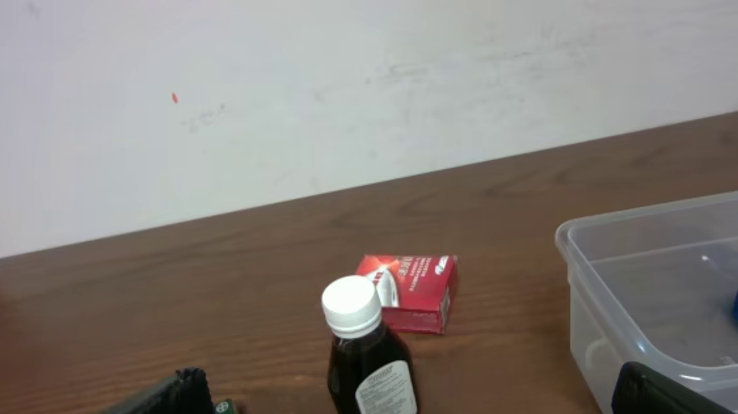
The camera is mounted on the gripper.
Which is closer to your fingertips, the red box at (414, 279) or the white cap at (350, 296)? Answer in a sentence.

That's the white cap.

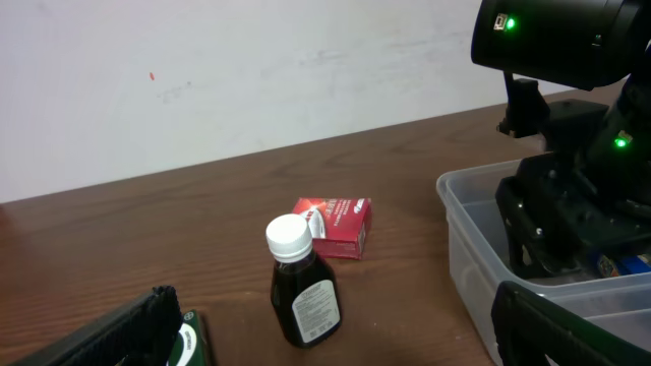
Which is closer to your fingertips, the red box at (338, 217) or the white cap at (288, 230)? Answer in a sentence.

That's the white cap.

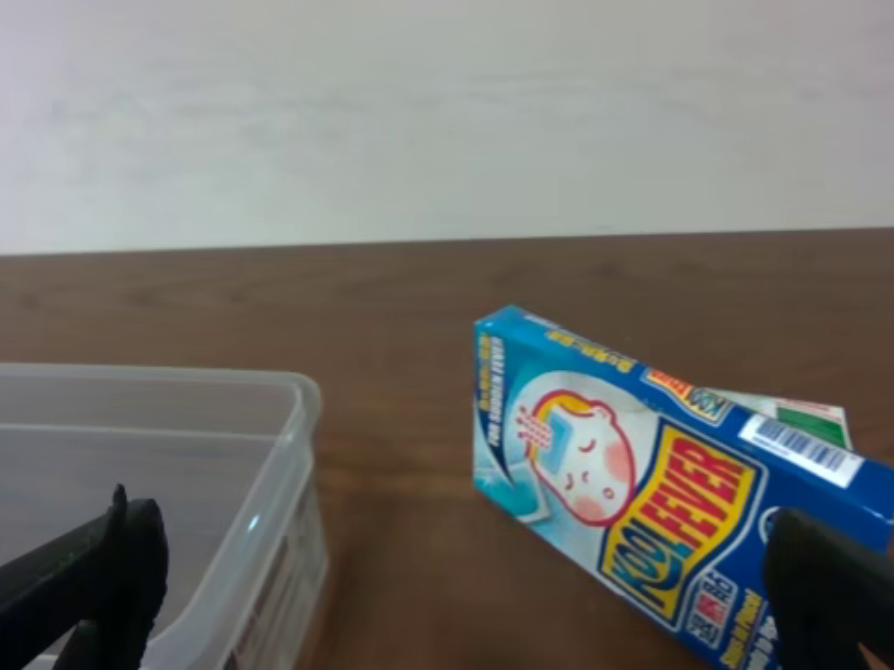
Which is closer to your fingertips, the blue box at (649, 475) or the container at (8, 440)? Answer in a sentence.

That's the blue box.

